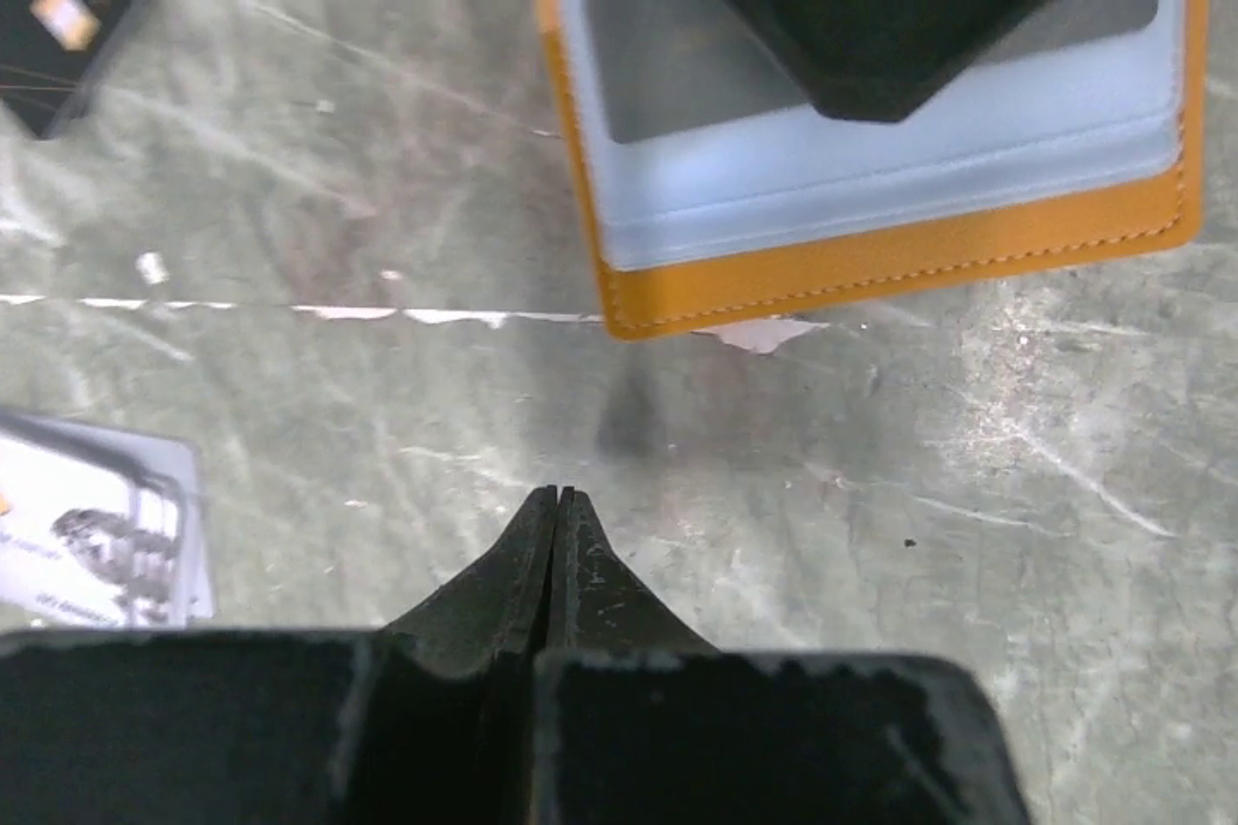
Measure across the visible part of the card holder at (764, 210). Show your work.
Actual size ≈ 10.6 cm
Edge pixels: (573, 169), (1199, 169)
Size in pixels = 1199 − 573 = 626 px
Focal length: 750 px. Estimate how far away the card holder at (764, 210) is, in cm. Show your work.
Depth = focal length × actual size ÷ size in pixels = 750 × 10.6 ÷ 626 = 12.7 cm
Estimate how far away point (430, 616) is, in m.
0.083
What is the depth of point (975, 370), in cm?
14.5
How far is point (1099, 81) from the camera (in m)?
0.115
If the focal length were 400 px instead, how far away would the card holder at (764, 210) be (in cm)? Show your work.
Depth = focal length × actual size ÷ size in pixels = 400 × 10.6 ÷ 626 = 6.8 cm
